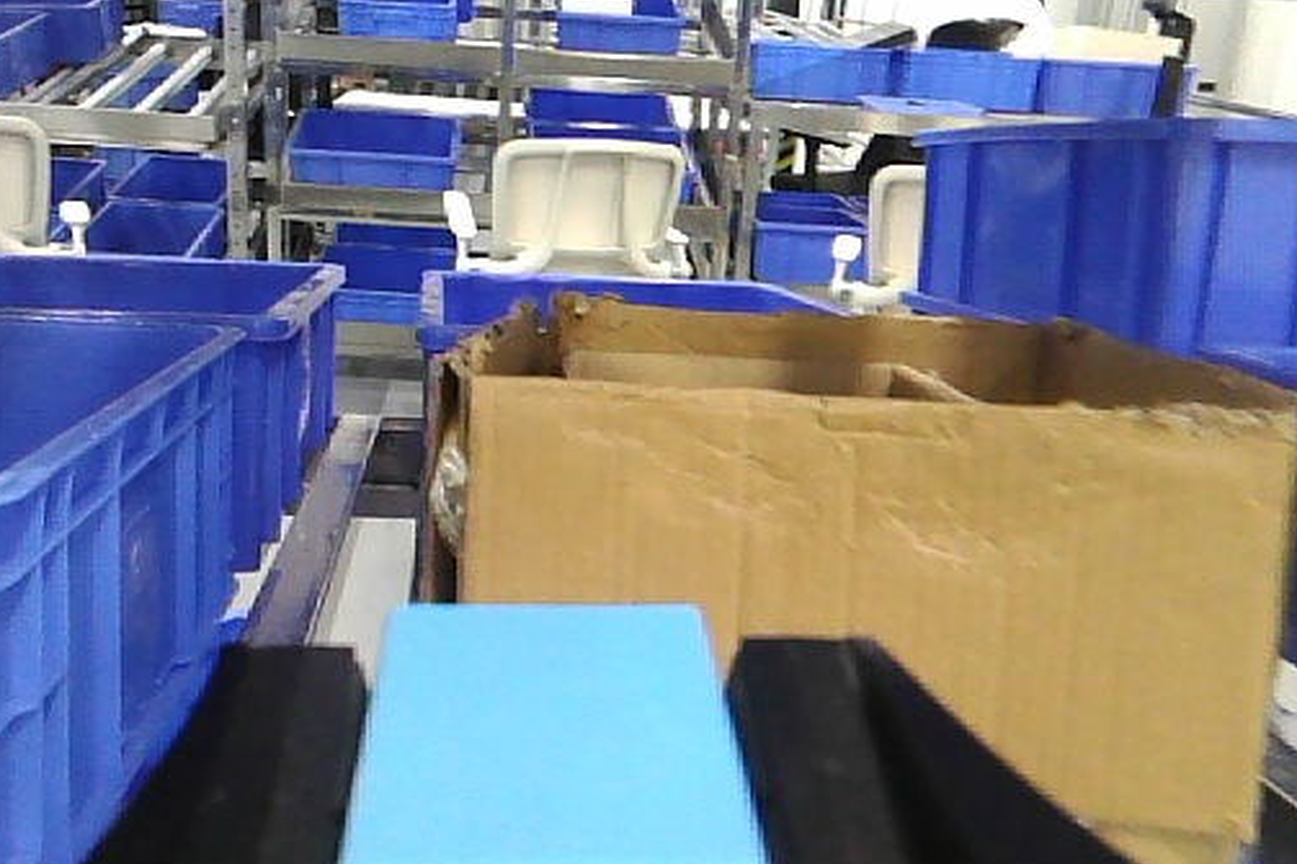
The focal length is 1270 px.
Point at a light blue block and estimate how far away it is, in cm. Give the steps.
Pixel: (555, 854)
Opposite edges: (349, 826), (756, 826)
Apparent size = 756 - 349 = 407 px
Actual size ≈ 2.8 cm
Depth = focal length · actual size / apparent size = 1270 · 2.8 / 407 = 8.7 cm
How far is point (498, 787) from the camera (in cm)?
9.1
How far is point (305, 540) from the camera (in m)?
0.862
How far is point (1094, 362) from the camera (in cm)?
69.4
